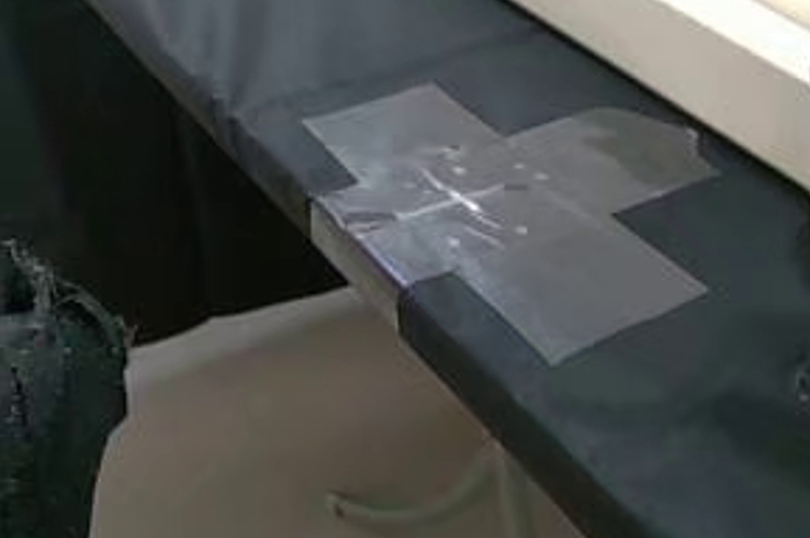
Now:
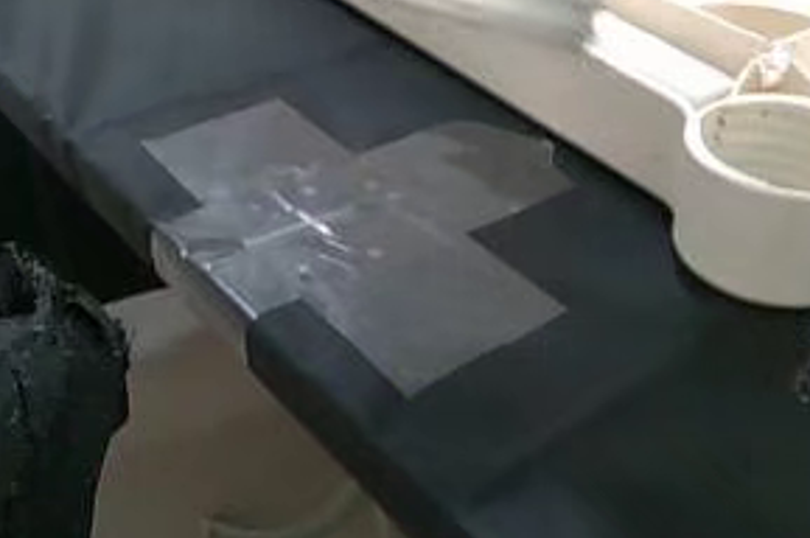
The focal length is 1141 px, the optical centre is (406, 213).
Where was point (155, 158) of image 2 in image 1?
[315, 136]
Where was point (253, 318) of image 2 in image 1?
[405, 287]
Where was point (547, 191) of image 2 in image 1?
[691, 178]
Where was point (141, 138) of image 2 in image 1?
[302, 117]
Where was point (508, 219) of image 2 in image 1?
[651, 203]
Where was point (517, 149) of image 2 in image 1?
[661, 137]
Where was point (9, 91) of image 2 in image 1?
[177, 70]
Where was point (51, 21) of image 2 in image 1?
[215, 5]
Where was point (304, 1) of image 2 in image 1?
out of view
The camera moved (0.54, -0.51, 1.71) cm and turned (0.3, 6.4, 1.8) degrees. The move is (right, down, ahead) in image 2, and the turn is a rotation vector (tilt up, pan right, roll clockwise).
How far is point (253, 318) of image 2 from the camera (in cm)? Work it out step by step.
Match in image 1: (405, 287)
Lens distortion: small
With the camera's turn undone = (405, 287) rotated by (-0.3, -6.4, -1.8) degrees = (279, 295)
Disparity in x = 279 − 253 = 26 px
Pixels from centre = 279 − 406 = -127 px
Depth = (focal length × move right − pixels from centre × move ahead) ÷ disparity = (1141 × 0.54 − (-127) × 1.71) ÷ 26 = (616.14 − (-217.17)) ÷ 26 = 833.31 ÷ 26 = 32.1 cm
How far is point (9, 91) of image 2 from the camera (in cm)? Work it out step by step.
Match in image 1: (177, 70)
Lens distortion: small
With the camera's turn undone = (177, 70) rotated by (-0.3, -6.4, -1.8) degrees = (37, 81)
Disparity in x = 37 − 9 = 28 px
Pixels from centre = 37 − 406 = -369 px
Depth = (focal length × move right − pixels from centre × move ahead) ÷ disparity = (1141 × 0.54 − (-369) × 1.71) ÷ 28 = (616.14 − (-630.99)) ÷ 28 = 1247.13 ÷ 28 = 44.5 cm
